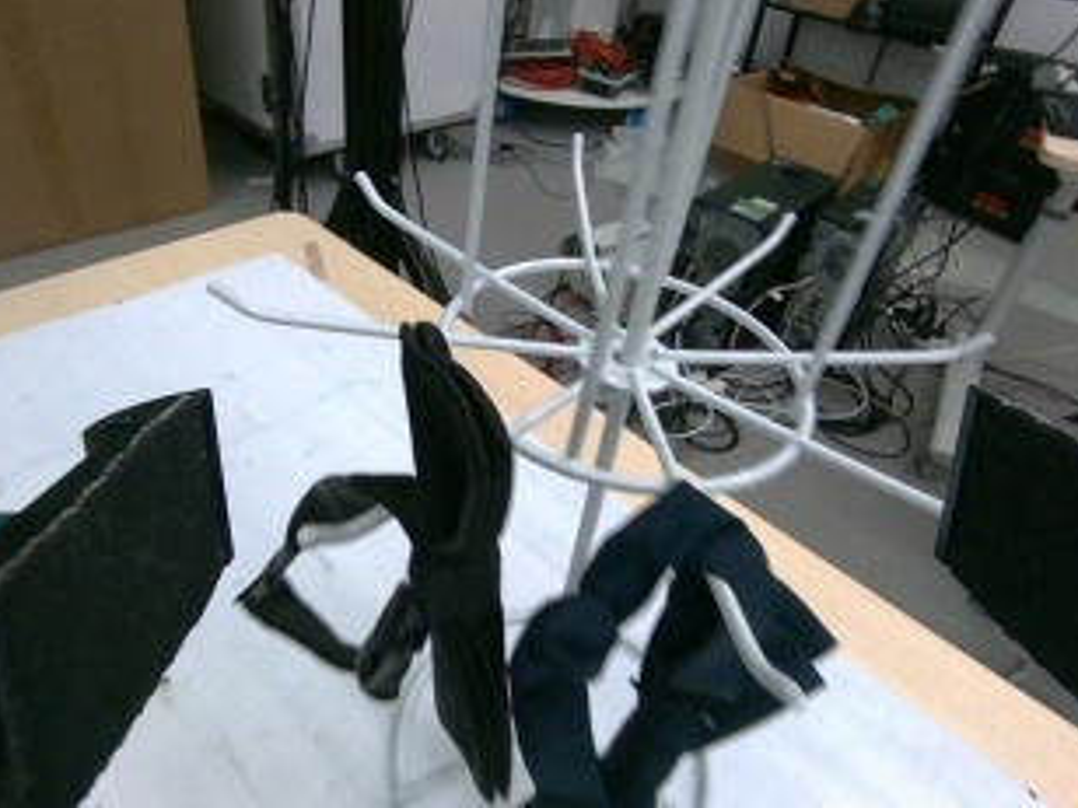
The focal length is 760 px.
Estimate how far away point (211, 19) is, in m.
2.21
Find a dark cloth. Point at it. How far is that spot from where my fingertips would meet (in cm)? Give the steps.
Where the fingertips would meet: at (560, 431), depth ≈ 11.2 cm
Dark cloth: at (687, 533), depth ≈ 14.4 cm
Ahead = object depth − fingertip depth = 14.4 − 11.2 = 3.2 cm
Right of the fingertips ≈ 2.7 cm
Down from the fingertips ≈ 2.1 cm
Straight-line distance = √(ahead² + right² + down²) = √(3.2² + 2.7² + 2.1²) = 4.7 cm
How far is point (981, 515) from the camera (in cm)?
8.5
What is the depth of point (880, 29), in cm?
249.4
